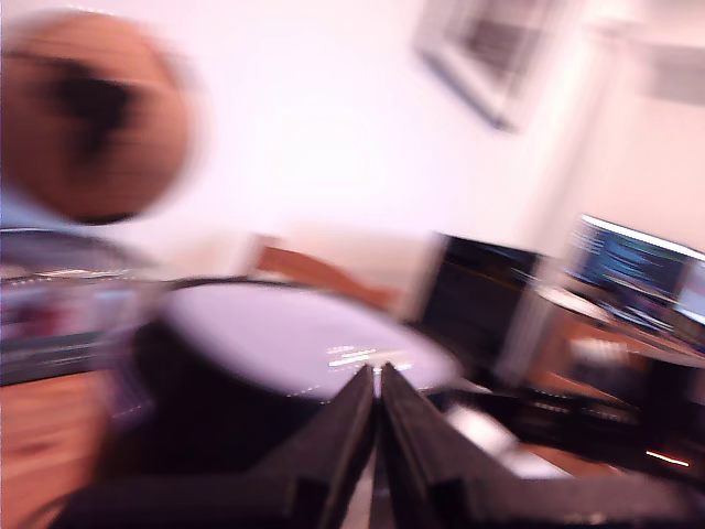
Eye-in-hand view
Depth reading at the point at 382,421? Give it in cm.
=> 11.5 cm
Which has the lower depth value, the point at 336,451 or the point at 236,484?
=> the point at 236,484
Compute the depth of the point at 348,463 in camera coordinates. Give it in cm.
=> 8.7 cm
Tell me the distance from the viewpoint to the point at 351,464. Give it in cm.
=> 9.0 cm
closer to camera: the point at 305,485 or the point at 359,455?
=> the point at 305,485
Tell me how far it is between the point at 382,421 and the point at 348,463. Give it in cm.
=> 2.9 cm
